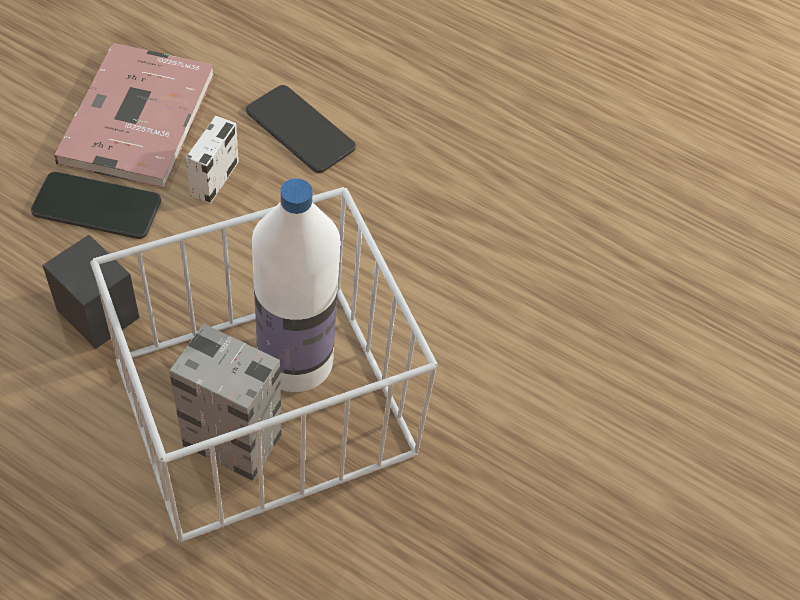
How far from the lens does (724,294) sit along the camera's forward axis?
55.08 inches

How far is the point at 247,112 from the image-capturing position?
149.6 centimetres

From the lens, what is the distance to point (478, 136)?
4.965 ft

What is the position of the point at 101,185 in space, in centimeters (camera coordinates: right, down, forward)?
(-37.8, -14.5, 140.4)

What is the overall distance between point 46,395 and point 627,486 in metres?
0.659

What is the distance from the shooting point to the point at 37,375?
1.257 metres

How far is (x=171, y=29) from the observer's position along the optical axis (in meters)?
1.579

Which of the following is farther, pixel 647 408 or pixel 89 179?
pixel 89 179

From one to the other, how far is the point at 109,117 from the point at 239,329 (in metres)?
0.362

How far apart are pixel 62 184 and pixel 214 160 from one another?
0.202 metres

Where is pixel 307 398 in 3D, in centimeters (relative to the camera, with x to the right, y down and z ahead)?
(-10.6, 11.3, 126.9)

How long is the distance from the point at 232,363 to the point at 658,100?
0.800 m

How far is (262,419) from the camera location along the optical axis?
1.136 meters

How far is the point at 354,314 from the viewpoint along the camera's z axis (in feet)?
4.305

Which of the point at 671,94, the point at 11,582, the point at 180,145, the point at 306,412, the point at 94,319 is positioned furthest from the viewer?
the point at 671,94

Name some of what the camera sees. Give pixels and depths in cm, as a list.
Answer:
- book [135,115]: 145.9 cm
- box [226,397]: 107.3 cm

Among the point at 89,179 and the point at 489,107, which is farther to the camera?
the point at 489,107

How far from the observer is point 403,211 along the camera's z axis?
1431 mm
